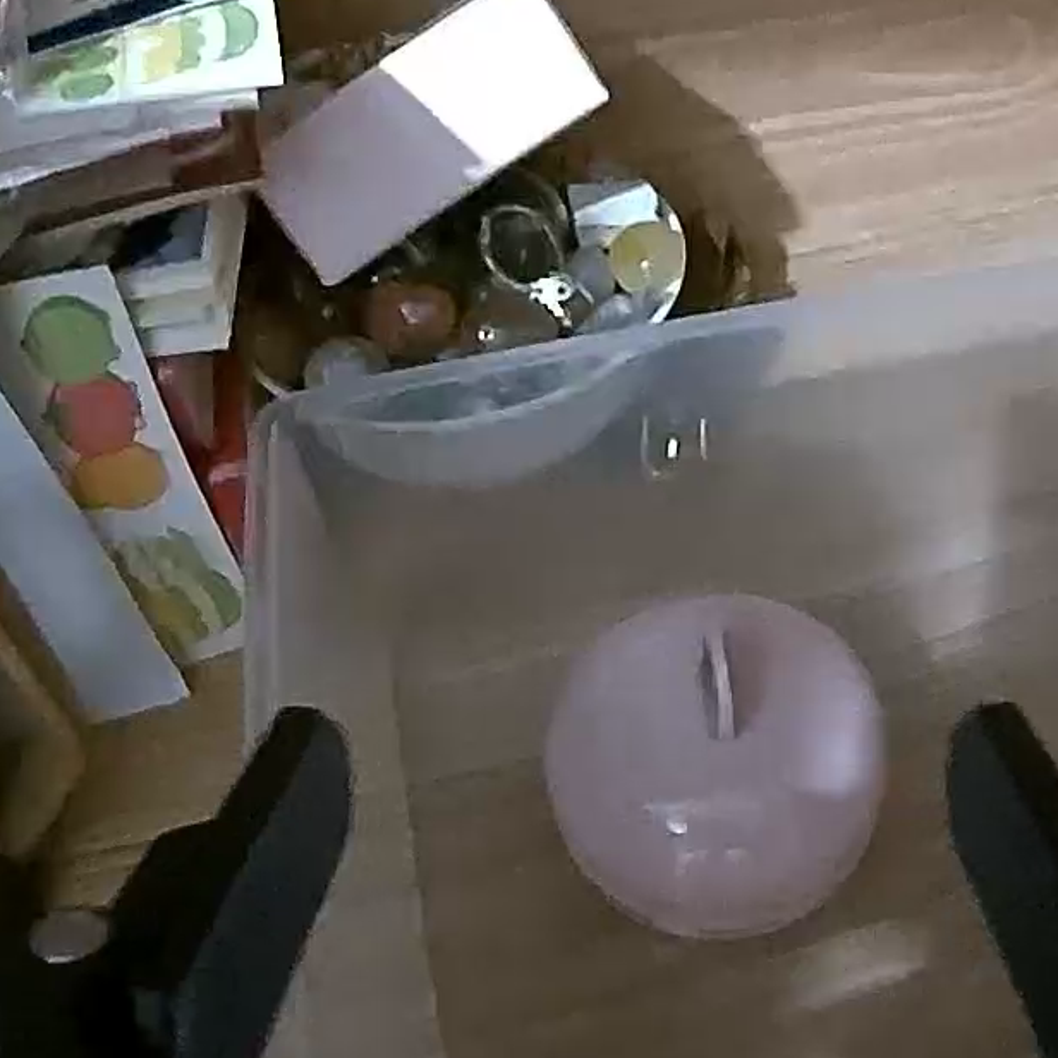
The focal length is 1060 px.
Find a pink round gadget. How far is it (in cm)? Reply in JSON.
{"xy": [713, 787], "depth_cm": 16.3}
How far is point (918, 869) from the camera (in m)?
0.190
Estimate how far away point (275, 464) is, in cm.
17.4
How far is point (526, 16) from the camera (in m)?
0.196
